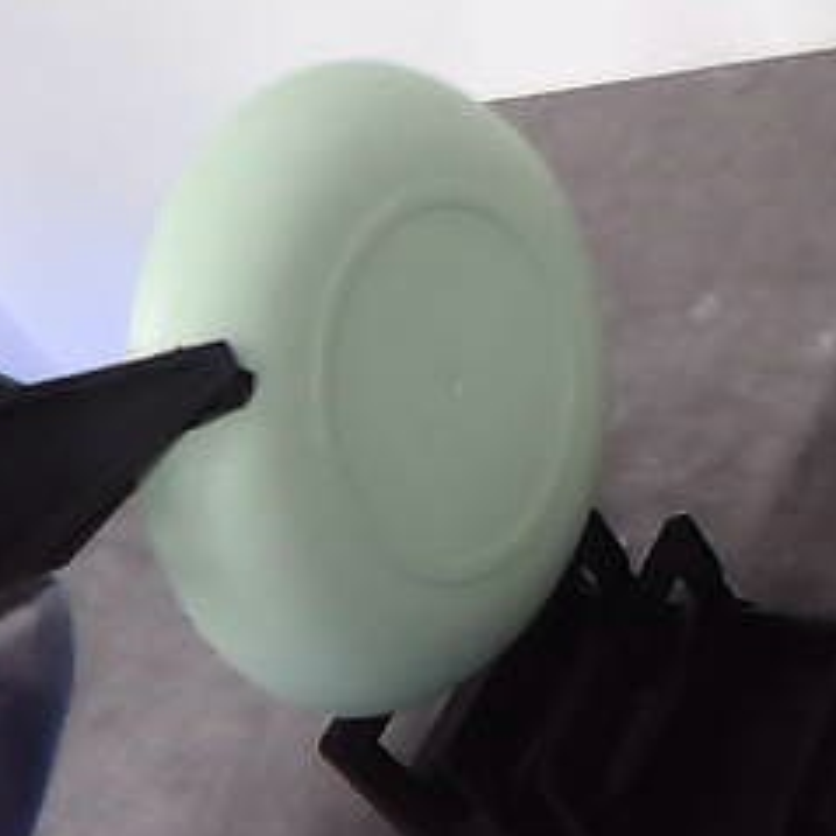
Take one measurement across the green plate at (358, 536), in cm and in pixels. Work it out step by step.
Actual size ≈ 17.8 cm
Edges: (350, 63), (390, 709)
Apparent size = √((390 − 350)² + (709 − 63)²) = 647 px
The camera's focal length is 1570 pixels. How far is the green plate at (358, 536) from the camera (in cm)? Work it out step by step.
Depth = focal length × actual size ÷ apparent size = 1570 × 17.8 ÷ 647 = 43.2 cm
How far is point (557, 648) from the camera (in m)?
0.564
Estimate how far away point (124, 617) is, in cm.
80.7
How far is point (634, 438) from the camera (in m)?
0.714
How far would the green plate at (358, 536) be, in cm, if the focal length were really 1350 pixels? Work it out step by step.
Depth = focal length × actual size ÷ apparent size = 1350 × 17.8 ÷ 647 = 37.1 cm
